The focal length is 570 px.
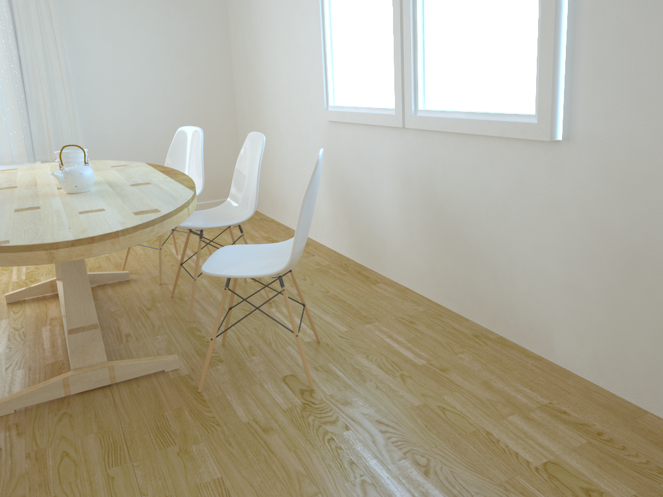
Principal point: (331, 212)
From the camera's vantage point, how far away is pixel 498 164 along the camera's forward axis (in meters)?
2.43

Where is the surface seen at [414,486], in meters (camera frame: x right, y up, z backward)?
(0.24, -0.80, -1.66)

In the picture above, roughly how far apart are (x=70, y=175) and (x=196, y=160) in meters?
1.28

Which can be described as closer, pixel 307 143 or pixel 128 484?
pixel 128 484

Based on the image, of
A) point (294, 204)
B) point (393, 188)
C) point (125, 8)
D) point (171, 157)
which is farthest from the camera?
point (125, 8)

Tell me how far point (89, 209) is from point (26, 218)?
21 centimetres

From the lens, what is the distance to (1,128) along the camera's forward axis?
444 centimetres

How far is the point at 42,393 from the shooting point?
7.17 feet

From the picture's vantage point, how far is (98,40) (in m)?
4.74

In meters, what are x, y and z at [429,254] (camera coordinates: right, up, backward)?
(0.51, -0.22, -2.97)

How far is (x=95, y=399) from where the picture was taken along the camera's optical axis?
7.27 ft

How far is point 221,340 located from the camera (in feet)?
8.75

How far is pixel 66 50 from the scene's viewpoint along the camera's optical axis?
4.59m

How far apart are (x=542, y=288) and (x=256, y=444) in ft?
4.14

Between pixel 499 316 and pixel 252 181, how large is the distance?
143cm

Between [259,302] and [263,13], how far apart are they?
8.01 ft

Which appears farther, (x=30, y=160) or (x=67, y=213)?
(x=30, y=160)

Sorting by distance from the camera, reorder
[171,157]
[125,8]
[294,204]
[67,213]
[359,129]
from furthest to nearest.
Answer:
[125,8], [294,204], [171,157], [359,129], [67,213]

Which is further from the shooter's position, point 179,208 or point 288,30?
point 288,30

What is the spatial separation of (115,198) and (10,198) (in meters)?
0.52

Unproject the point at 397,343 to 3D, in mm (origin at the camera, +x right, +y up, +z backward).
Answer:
(292, -585, -2548)

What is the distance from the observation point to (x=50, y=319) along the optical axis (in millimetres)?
3018

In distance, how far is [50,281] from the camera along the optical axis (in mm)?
3355
